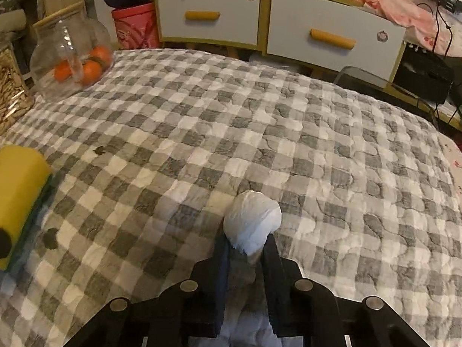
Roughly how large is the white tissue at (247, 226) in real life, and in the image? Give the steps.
Actual span ~ 3.1 cm
Edge pixels: (234, 247), (267, 197)
Span in pixels = sqrt((267 - 234)**2 + (247 - 197)**2) = 60 px
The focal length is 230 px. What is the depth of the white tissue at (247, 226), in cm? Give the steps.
Depth = focal length * actual span / span in pixels = 230 * 3.1 / 60 = 11.9 cm
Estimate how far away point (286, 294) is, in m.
0.072
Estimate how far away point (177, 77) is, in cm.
24.0
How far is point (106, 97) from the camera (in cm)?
21.8
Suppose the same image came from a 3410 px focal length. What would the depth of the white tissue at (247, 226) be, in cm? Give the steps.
Depth = focal length * actual span / span in pixels = 3410 * 3.1 / 60 = 176.2 cm
